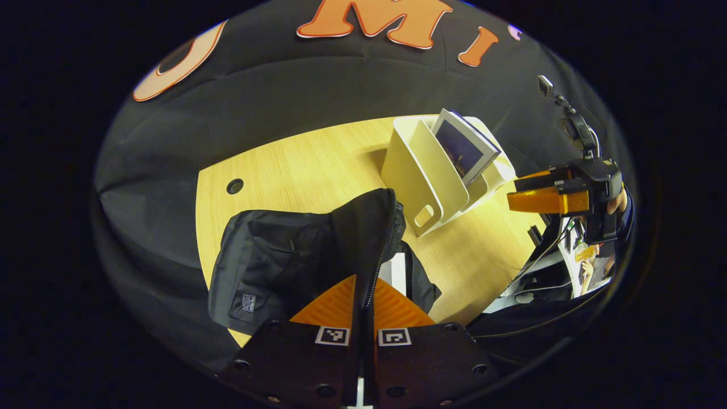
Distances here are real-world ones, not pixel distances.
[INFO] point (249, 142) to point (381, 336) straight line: 62.6 cm.
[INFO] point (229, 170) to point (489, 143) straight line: 71.5 cm.
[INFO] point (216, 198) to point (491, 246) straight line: 84.3 cm.
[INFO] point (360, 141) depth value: 57.5 cm.
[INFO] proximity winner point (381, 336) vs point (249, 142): Point (381, 336).
